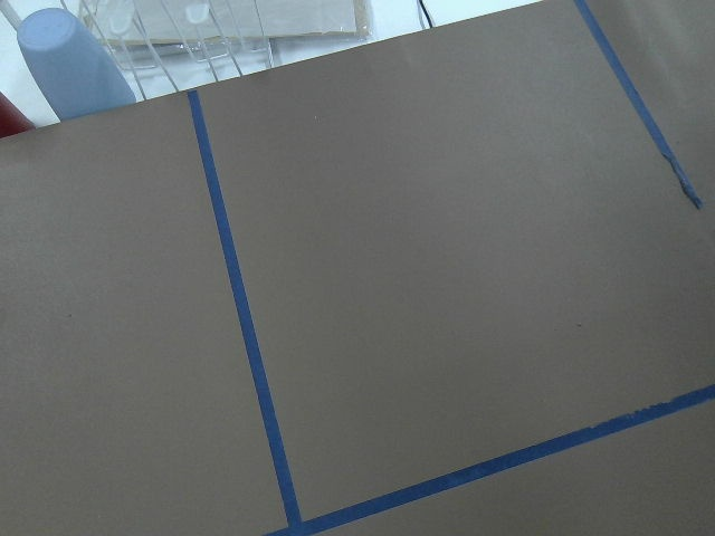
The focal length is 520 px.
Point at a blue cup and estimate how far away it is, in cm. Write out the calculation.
Location: (75, 73)
Edges: (39, 85), (100, 47)
Apparent span = √((100 − 39)² + (85 − 47)²) = 72 px
Actual span ≈ 6.6 cm
Distance = focal length × actual span / apparent span = 520 × 6.6 / 72 = 47.7 cm
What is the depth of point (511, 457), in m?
0.39
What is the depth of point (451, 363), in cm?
41.4
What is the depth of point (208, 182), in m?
0.47
